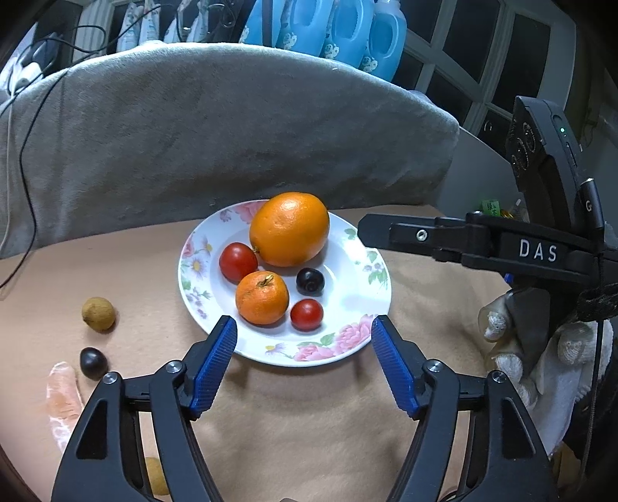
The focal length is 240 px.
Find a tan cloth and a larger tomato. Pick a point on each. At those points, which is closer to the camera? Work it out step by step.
Tan cloth: pixel (309, 433), depth ≈ 12.6 cm
Larger tomato: pixel (238, 261), depth ≈ 18.7 cm
Compare the depths: 12.6 < 18.7
Answer: tan cloth
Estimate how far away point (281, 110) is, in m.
0.20
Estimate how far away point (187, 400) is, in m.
0.06
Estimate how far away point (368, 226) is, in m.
0.12
